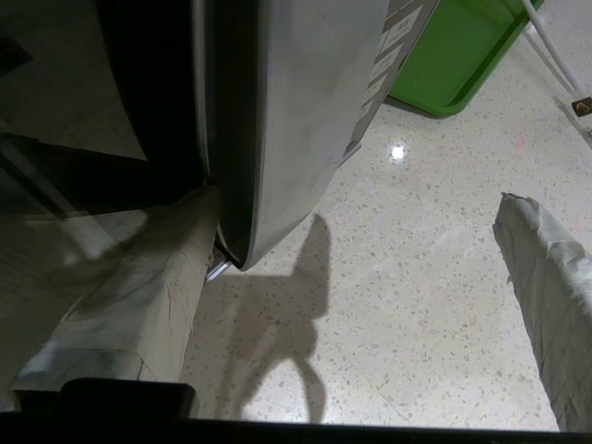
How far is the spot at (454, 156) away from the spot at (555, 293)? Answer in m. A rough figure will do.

0.27 m

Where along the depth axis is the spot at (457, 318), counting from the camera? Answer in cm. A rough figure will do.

29 cm

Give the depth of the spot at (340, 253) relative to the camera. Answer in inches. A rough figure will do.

11 in

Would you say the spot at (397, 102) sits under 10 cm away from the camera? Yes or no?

no

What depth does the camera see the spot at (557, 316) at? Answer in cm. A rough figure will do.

9 cm

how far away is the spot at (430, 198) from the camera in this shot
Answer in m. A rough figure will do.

0.32 m

